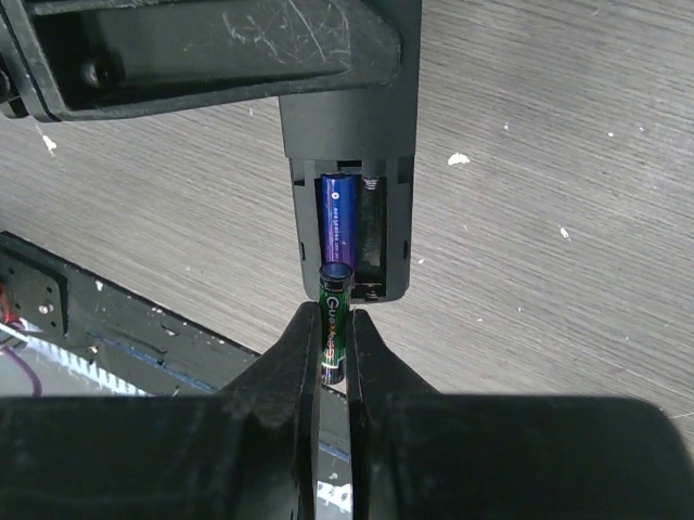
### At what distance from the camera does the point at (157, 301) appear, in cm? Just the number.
36.6

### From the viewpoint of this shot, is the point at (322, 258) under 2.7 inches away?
no

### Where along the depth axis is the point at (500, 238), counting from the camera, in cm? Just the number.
24.9

